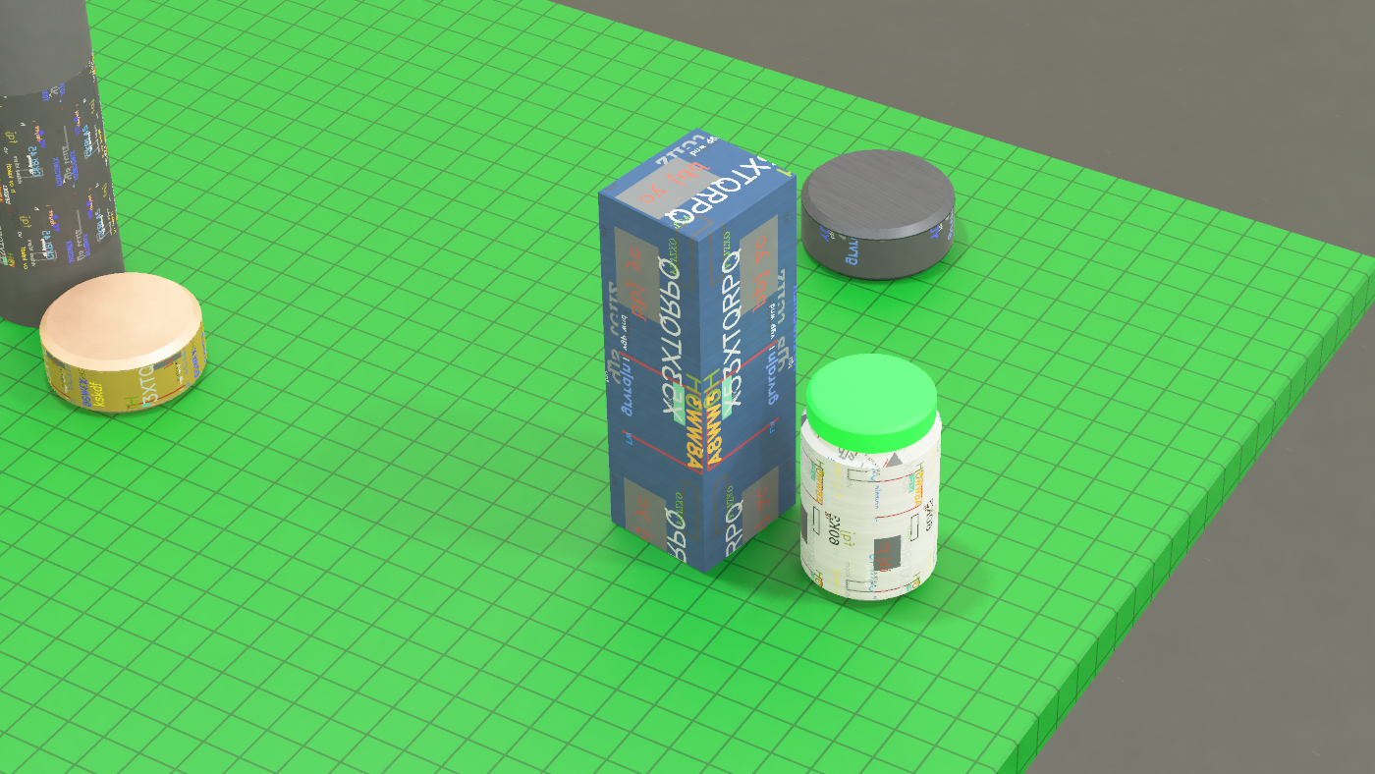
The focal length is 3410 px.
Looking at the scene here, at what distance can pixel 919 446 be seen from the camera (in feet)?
5.28

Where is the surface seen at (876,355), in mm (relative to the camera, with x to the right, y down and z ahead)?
(91, -15, 1637)

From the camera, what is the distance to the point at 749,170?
1597 mm

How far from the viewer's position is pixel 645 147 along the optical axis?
6.477 feet

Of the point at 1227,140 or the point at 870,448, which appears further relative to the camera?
the point at 1227,140

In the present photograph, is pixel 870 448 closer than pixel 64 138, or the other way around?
pixel 870 448

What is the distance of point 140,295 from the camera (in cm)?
181.1

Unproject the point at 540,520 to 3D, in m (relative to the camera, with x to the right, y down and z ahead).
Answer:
(-0.074, 0.067, 1.714)

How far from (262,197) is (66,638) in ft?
1.23

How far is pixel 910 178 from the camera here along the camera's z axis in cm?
188.4

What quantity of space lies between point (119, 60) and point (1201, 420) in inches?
27.92

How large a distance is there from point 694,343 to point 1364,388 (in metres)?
1.76

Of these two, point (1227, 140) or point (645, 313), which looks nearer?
point (645, 313)

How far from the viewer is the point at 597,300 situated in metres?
1.86

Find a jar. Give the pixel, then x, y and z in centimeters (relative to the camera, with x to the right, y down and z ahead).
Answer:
(869, 477), at (8.6, 4.3, 160.5)

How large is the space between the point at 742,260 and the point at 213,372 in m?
0.36

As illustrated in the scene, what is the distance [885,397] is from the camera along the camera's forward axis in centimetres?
161.2

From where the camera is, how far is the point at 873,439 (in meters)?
1.59

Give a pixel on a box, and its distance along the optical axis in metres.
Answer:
(700, 346), 1.591 metres
